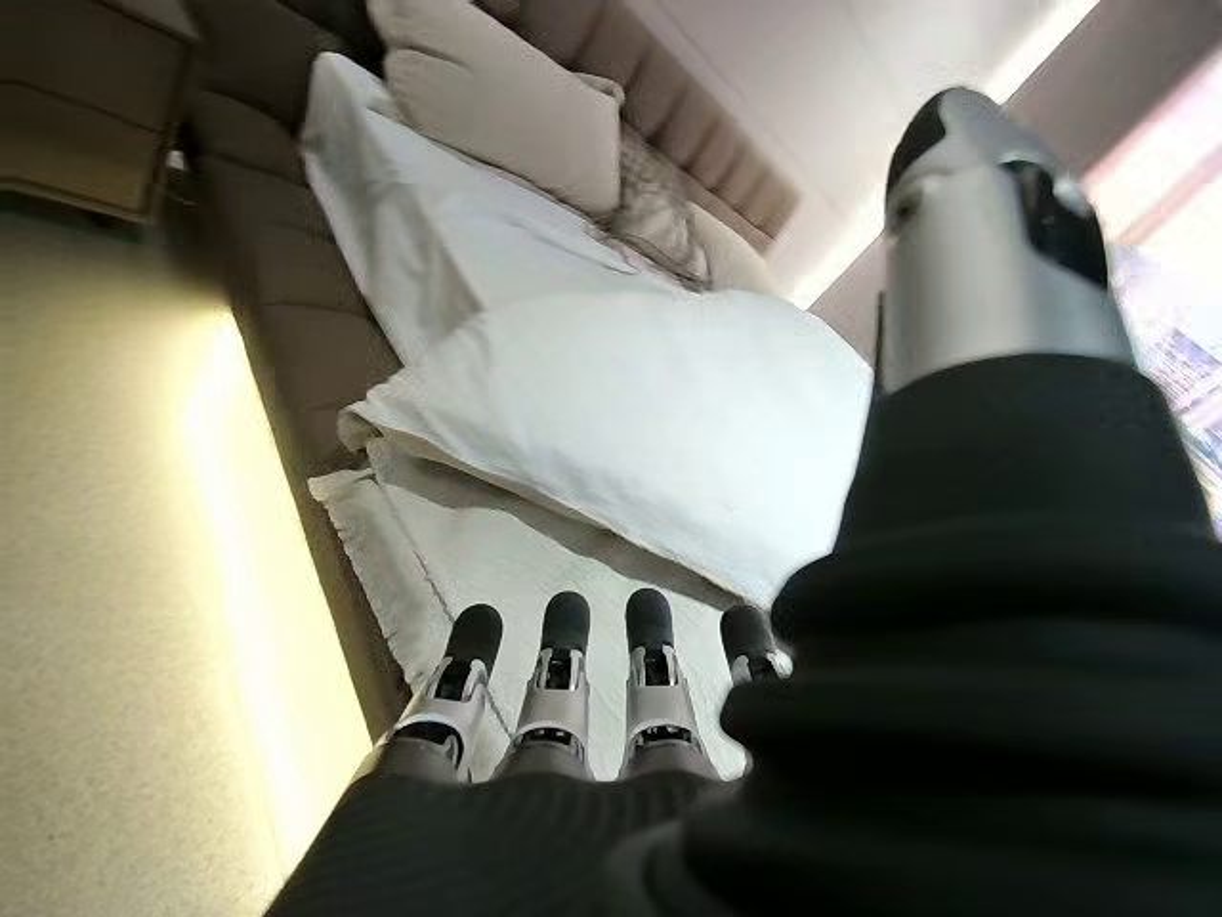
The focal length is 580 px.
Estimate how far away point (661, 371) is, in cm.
68.6
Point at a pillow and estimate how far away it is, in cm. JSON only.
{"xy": [472, 86], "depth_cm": 109.4}
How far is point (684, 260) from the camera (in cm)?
162.6
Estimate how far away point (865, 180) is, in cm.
272.2
